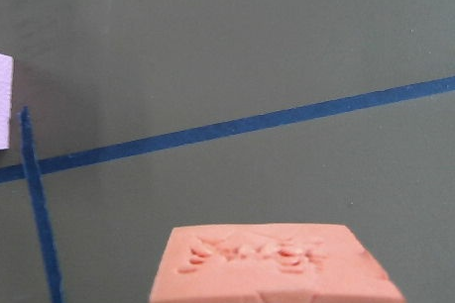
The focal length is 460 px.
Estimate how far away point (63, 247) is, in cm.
29.9
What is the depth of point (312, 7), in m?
0.313
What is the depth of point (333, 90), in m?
0.310
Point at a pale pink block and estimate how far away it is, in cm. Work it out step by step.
Pixel: (270, 276)
Edge pixels: (156, 277), (388, 277)
Size in the image = 388 - 156 = 232 px
Physical size ≈ 6.1 cm
Distance from the camera = focal length × physical size / size in the image = 460 × 6.1 / 232 = 12.1 cm
